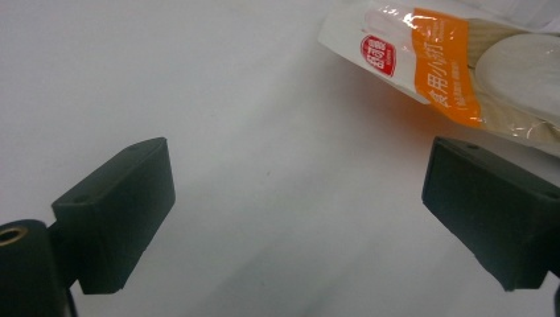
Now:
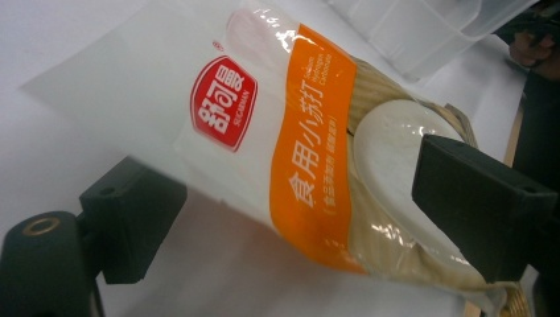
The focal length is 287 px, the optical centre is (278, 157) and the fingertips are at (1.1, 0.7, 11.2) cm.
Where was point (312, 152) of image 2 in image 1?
[441, 79]
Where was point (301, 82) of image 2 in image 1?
[423, 43]
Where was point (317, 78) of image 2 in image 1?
[435, 38]
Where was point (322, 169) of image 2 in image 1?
[452, 88]
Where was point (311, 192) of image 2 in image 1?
[445, 100]
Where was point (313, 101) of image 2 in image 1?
[435, 52]
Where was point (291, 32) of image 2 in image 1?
[408, 15]
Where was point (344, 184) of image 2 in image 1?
[471, 95]
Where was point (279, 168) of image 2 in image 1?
[420, 87]
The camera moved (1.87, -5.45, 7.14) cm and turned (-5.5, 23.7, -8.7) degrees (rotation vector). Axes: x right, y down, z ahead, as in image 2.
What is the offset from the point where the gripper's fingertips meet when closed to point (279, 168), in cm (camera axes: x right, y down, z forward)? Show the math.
Match in image 1: (420, 87)
Lens distortion: small
Without the rotation = (420, 87) rotated by (5.5, -23.7, 8.7) degrees = (303, 78)
Disparity in y = 78 - 168 = -90 px
Pixels from centre = 78 - 157 = -79 px
Depth = (focal length * move down - pixels from centre * move ahead) / disparity = (287 * (-5.45) - (-79) * 7.14) / (-90) = (-1564.15 - (-564.06)) / (-90) = -1000.09 / (-90) = 11.1 cm
Right of the camera = (x - centre x) * depth / focal length = (279 - 278) * 11.1 / 287 = 0.0 cm
Down from the camera = (y - centre y) * depth / focal length = (168 - 157) * 11.1 / 287 = 0.4 cm
From the fingertips = (right, down, depth) - fingertips = (0.0, 0.4, 11.1) - (1.1, 0.7, 11.2) = (-1.1, -0.3, -0.1) cm
Is that point where the fingertips would close? yes
